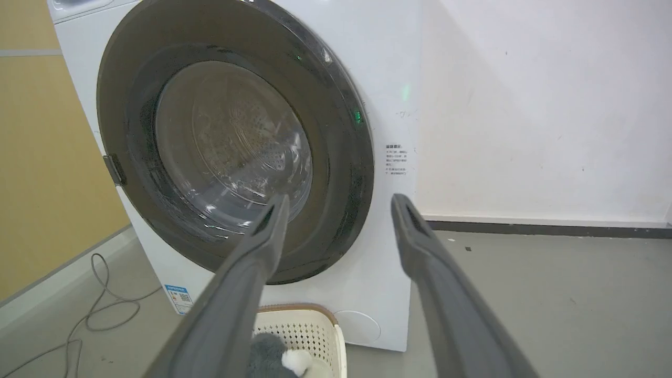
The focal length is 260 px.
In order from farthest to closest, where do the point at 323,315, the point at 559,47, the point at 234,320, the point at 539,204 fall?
the point at 539,204
the point at 559,47
the point at 323,315
the point at 234,320

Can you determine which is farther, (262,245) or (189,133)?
(189,133)

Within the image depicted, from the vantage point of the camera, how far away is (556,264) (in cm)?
77.7

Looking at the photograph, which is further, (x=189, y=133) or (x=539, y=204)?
(x=539, y=204)

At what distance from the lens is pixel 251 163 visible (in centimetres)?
49.6

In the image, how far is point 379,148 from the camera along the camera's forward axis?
375mm

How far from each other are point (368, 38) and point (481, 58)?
582 millimetres

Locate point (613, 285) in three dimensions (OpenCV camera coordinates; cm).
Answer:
(78.1, 27.9, 67.9)

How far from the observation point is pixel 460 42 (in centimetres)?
72.1

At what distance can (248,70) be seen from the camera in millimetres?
381

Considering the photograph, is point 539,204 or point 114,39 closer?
point 114,39

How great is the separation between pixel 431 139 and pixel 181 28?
29.02 inches

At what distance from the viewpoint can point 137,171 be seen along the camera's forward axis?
472 mm

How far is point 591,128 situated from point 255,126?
0.95 meters

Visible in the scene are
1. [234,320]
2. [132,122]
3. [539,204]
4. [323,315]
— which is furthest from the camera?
[539,204]

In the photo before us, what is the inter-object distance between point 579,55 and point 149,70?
1.01 m

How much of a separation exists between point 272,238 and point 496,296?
0.82 meters

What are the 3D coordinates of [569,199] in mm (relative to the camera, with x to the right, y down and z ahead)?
(785, 46, 839)

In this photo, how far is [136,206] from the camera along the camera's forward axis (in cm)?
50.0

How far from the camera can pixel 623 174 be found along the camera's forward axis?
0.77m

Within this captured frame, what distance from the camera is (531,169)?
0.82 meters

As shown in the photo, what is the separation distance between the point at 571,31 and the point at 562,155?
355 millimetres

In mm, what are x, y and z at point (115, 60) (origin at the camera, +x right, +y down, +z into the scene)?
(-333, -190, 376)
